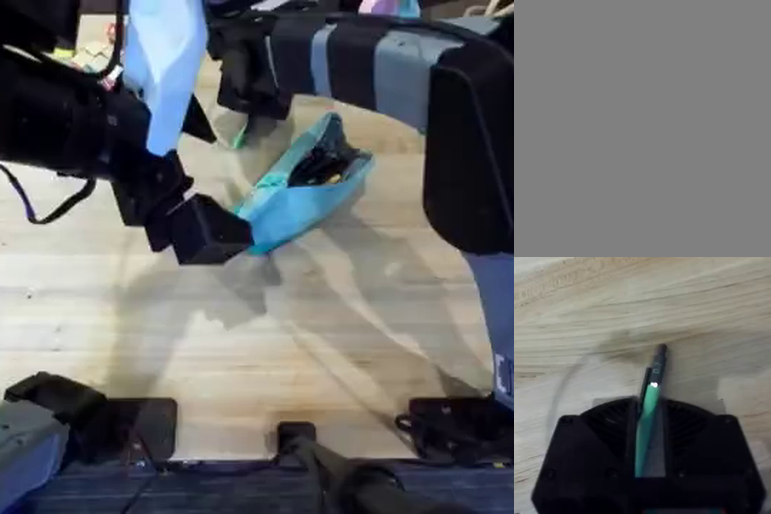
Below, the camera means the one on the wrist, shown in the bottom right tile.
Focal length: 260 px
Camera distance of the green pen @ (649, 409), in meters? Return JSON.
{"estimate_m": 0.210}

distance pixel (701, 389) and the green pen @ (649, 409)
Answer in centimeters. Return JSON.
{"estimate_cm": 4.5}

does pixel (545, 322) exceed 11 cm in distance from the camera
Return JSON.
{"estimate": true}

